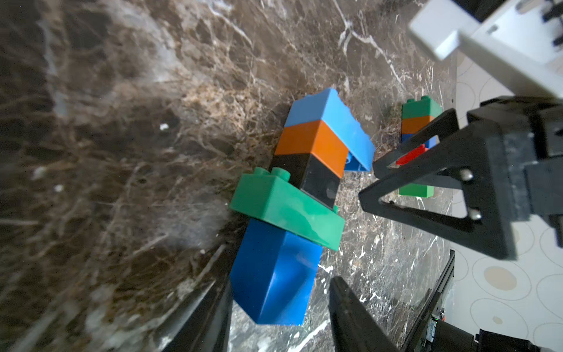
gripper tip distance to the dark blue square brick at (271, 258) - 1.5 cm
